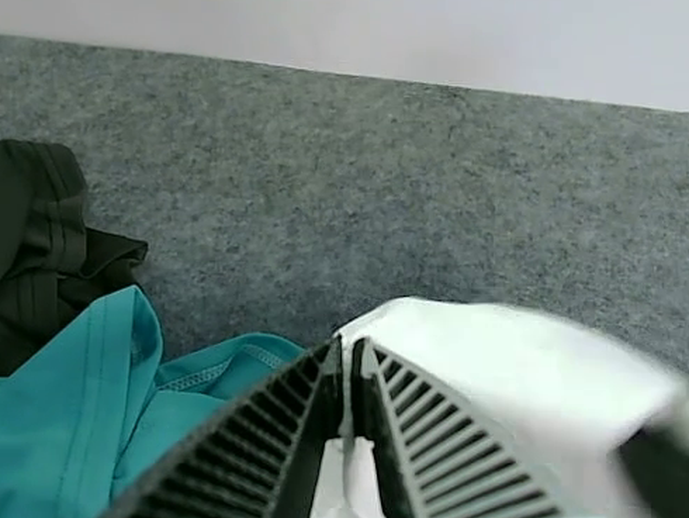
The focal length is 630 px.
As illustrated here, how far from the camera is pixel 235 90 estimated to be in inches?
16.64

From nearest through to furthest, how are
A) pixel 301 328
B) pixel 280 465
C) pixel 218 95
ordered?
1. pixel 280 465
2. pixel 301 328
3. pixel 218 95

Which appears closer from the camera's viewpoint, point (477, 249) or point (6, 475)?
point (6, 475)

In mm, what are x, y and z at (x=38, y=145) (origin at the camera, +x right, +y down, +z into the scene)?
(-172, -64, 371)

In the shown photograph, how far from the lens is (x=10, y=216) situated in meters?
0.314

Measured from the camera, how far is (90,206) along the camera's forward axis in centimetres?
37.0

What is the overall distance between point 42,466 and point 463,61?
325 mm

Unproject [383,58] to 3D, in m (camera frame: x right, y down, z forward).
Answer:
(0.026, -0.133, 0.421)

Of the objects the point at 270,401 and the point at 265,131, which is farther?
the point at 265,131

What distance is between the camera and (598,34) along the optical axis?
38.0 cm

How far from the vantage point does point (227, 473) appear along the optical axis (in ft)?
0.304

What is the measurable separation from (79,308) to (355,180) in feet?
0.537

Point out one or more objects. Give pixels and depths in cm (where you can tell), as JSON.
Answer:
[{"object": "teal shirt", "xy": [56, 417], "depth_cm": 27.0}, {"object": "white shirt", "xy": [494, 359]}]

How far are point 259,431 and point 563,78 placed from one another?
0.372 m

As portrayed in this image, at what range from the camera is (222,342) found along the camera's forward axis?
30.6cm

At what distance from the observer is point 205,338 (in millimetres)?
321

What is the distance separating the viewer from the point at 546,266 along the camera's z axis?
342 mm

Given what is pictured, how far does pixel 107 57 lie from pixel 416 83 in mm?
210
